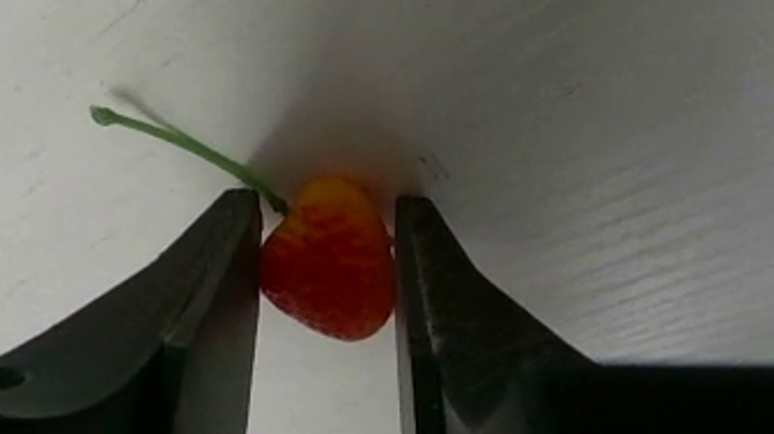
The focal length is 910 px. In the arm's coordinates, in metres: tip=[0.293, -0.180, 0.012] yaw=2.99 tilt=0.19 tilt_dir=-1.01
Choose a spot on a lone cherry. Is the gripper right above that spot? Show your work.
Lone cherry: at (327, 260)
Going straight down, the gripper lands at: (329, 215)
Error right in the image ≈ 0.002 m
Error up in the image ≈ 0.006 m (measured in the arm's xy plane; from this camera angle, the point appears below the landing spot)
Image right, in the arm's axes = (cos(yaw), sin(yaw)) = (cos(2.99), sin(2.99)) = (-0.989, 0.151)
Image up, in the arm's axes = (-sin(yaw), cos(yaw)) = (-0.151, -0.989)
Move = error right × image right + error up × image up = 0.002 × (-0.989, 0.151) + 0.006 × (-0.151, -0.989) = (-0.003, -0.006) m
New position = tip + move = (0.293, -0.180) + (-0.003, -0.006) = (0.290, -0.186) m
Length of the move = √((-0.003)² + (-0.006)²) = 0.007 m
Lined up (within 0.02 m)? 0.007 < 0.02, so yes
